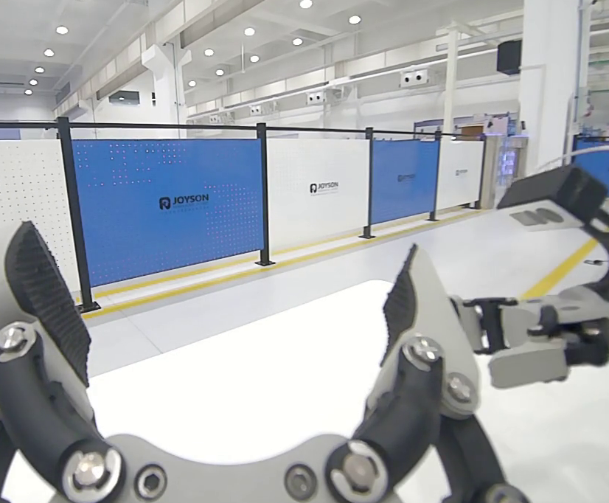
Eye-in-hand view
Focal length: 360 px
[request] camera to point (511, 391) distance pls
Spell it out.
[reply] Two feet
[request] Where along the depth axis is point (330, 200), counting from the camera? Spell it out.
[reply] Eleven feet
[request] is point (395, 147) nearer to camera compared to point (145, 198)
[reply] No
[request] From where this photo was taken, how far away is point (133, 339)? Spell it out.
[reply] Six feet
